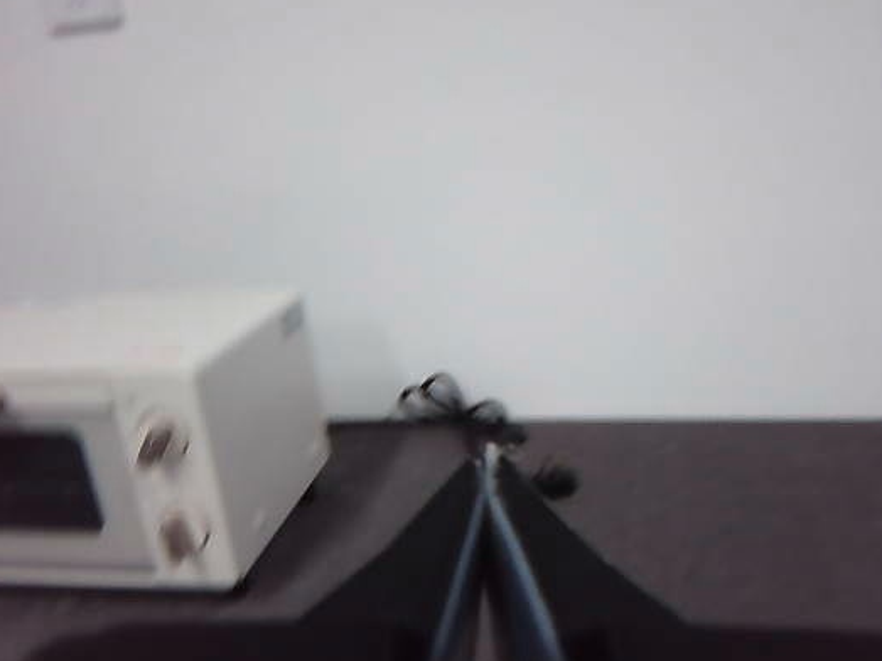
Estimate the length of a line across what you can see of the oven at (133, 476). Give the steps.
Actual size ≈ 25.1 cm
Opposite edges: (133, 297), (133, 587)
Size in the image = 587 - 297 = 290 px
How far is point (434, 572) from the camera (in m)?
0.090
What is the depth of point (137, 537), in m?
0.565
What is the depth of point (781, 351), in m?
0.814
